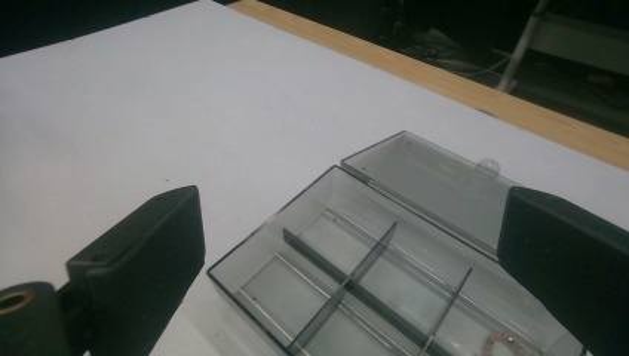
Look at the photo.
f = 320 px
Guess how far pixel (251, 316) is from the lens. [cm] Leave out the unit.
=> 17.7
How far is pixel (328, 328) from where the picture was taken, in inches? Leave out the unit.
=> 8.3
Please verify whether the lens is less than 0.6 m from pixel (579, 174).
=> Yes
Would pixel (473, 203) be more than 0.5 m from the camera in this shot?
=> No
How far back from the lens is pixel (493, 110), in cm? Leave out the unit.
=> 40.4
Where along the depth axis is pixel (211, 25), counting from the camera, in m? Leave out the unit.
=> 0.555
